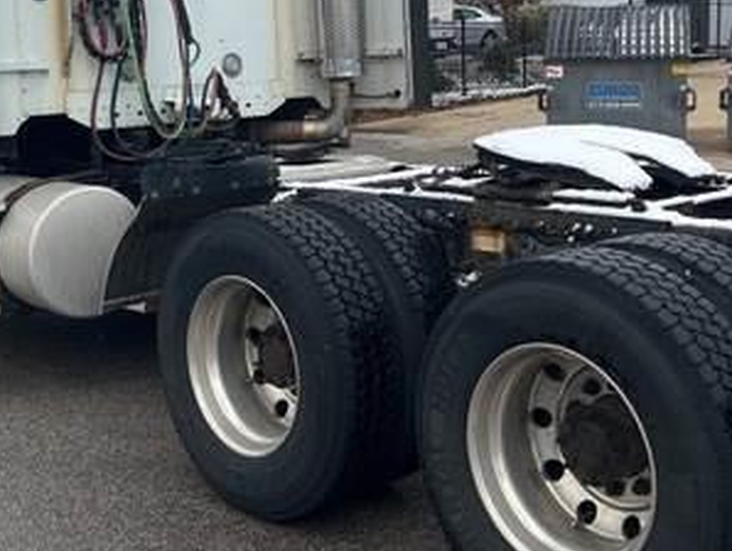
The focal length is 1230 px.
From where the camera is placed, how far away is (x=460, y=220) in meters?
4.23

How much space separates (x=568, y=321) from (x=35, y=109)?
3.31 meters

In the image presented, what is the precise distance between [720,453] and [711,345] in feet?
0.81

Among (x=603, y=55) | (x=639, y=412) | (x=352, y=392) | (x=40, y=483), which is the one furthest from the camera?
(x=603, y=55)

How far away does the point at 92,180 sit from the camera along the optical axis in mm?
5786

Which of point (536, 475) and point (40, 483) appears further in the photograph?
point (40, 483)

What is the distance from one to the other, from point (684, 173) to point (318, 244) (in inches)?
53.7

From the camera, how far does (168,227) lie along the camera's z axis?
5342 mm

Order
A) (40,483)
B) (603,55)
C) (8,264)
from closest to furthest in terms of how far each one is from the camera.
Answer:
(40,483)
(8,264)
(603,55)

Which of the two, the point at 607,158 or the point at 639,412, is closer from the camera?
the point at 639,412

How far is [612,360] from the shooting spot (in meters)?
2.94

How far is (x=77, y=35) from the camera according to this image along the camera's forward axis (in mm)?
5571

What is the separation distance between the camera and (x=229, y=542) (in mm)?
4004

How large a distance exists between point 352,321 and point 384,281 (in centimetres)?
21

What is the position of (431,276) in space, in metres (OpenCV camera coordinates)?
(0.22, 0.00, 4.07)

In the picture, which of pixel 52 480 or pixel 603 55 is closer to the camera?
pixel 52 480

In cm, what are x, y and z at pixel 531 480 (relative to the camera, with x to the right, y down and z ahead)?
(45, 55, 339)

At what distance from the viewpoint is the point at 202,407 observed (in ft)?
14.3

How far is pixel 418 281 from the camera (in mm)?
3987

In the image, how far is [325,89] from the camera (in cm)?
630

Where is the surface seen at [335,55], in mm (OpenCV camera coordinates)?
(-154, -1101, 6125)

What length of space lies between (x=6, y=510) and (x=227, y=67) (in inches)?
98.7

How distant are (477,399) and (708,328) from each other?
716mm
